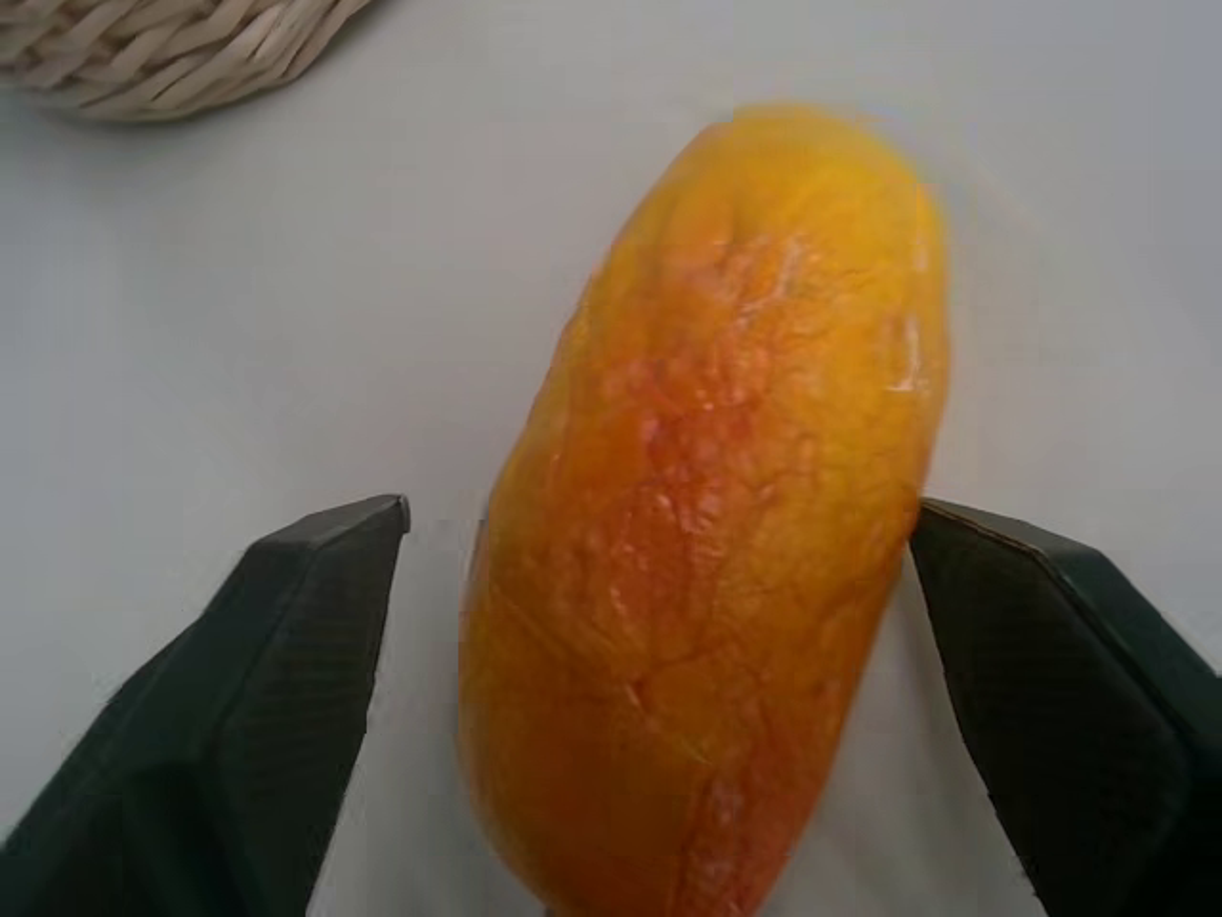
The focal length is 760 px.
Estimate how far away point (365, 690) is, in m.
0.083
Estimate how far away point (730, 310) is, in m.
0.075
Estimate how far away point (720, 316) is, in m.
0.075
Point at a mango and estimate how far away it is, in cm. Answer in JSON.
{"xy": [707, 516], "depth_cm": 6.9}
